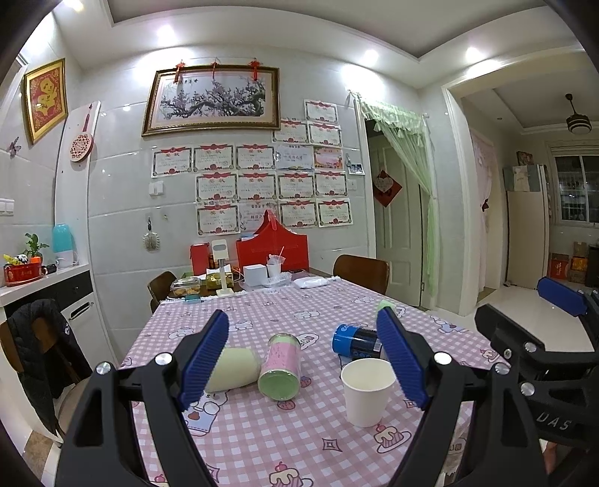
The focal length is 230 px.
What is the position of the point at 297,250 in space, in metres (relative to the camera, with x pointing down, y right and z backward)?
(-0.001, -0.023, -1.382)

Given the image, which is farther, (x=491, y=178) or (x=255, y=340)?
(x=491, y=178)

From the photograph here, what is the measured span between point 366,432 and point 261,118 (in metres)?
1.712

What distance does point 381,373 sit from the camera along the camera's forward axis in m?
0.286

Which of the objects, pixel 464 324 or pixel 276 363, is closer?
pixel 276 363

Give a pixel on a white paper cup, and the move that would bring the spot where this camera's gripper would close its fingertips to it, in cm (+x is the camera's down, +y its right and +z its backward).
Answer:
(367,392), offset (13.3, 7.8, -9.8)

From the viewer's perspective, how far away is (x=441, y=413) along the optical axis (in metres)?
0.047

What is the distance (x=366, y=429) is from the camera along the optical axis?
0.242 metres

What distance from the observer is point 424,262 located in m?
2.268

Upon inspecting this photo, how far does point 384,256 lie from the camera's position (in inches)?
102.78

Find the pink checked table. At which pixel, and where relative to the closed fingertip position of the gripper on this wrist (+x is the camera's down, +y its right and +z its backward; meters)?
[284,442], offset (0.225, -0.023, -0.101)

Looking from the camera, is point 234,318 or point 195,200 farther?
point 195,200

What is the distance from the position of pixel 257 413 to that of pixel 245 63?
2.047 m

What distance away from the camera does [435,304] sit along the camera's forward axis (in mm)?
2229

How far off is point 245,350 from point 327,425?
19.5 centimetres

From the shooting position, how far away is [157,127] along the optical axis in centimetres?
117.0

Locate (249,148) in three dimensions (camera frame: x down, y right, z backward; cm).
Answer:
(-68.7, -35.0, -143.1)

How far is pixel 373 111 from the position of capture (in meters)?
1.722

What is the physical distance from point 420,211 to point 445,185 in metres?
0.398
